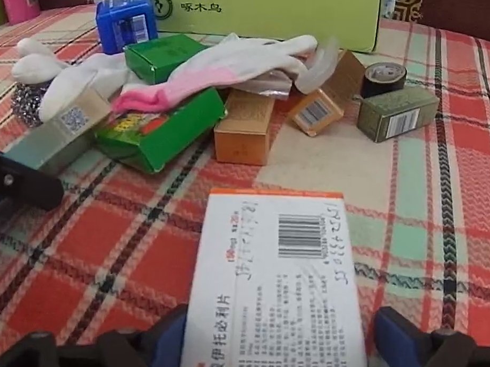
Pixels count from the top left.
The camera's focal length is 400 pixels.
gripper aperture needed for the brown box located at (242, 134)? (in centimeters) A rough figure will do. 3 centimeters or so.
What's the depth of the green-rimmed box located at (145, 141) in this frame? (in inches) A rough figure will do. Looks like 8 inches.
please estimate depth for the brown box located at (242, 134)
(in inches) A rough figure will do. I'd estimate 9 inches.
